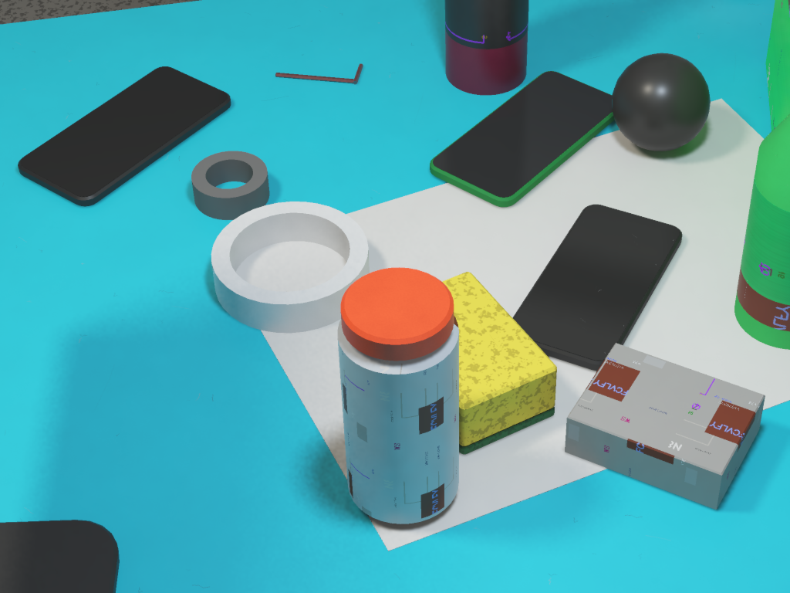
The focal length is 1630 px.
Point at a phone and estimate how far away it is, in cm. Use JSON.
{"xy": [123, 136], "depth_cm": 115.0}
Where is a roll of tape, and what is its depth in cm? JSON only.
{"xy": [278, 230], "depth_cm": 106.5}
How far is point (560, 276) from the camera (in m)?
1.028
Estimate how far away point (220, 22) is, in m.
1.271
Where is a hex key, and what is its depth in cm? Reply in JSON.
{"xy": [323, 78], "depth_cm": 120.6}
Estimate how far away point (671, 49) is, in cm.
122.6
